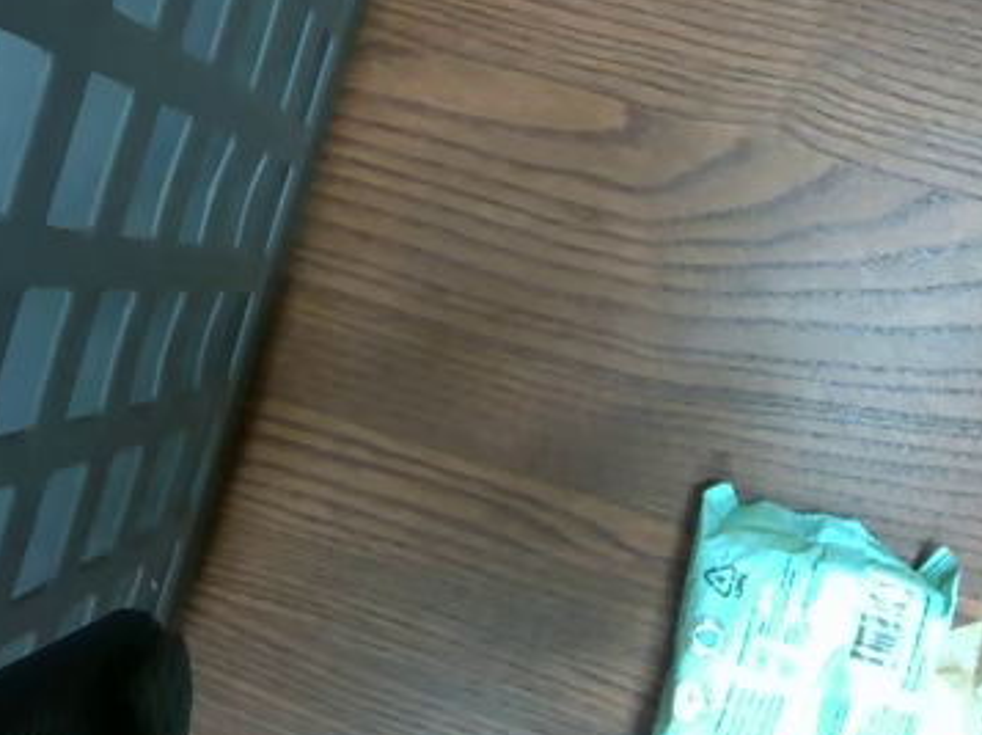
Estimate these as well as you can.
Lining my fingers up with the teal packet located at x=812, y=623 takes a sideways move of 6 centimeters right.
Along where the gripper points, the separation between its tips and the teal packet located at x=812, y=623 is 13 centimeters.
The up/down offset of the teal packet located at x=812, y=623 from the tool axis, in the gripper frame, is 11 centimeters down.
